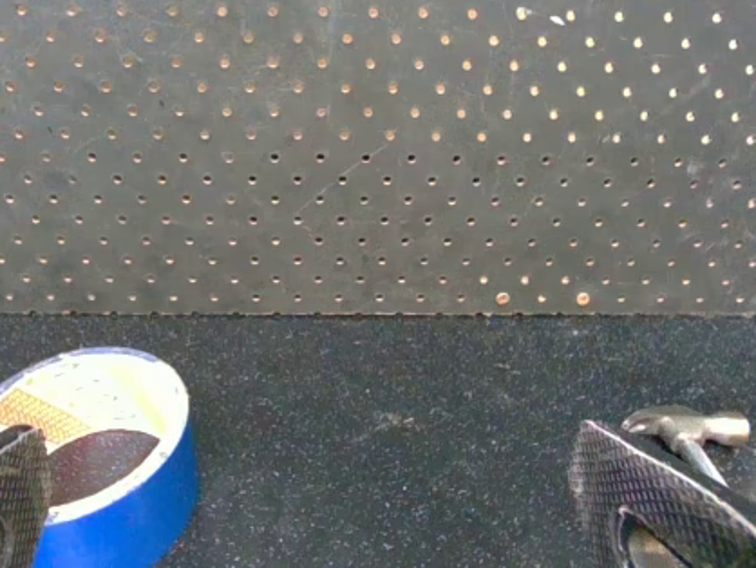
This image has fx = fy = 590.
**Suppose the robot is aiming for the tape roll seen at (x=103, y=398) but is positioned above the hammer seen at (x=673, y=424) by mistake. To fix this, should it move left or right?**
left

**If this photo were mirrored side-to-side, on which side of centre would the hammer seen at (x=673, y=424) be: left or right?**
left

**From the camera's view, which way would the tape roll seen at (x=103, y=398) have to be slid to move it toward the gripper, left or right?**
right

